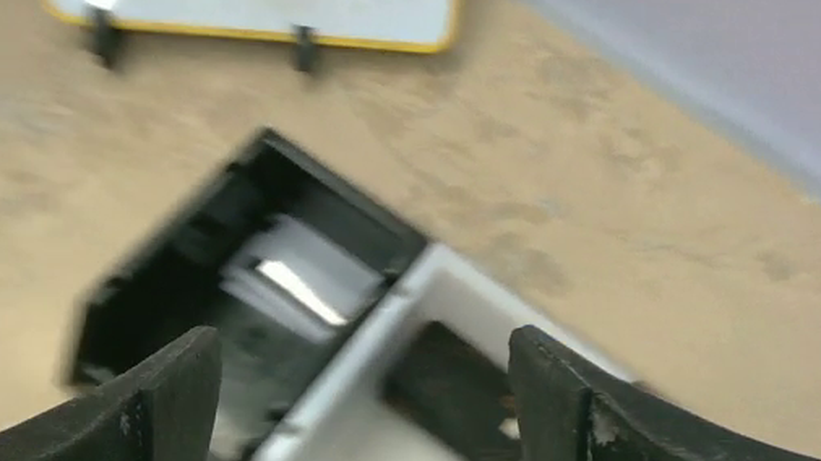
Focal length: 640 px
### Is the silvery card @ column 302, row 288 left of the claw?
yep

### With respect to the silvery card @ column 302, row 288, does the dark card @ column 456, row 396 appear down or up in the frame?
down

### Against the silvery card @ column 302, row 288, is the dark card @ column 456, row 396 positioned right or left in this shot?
right

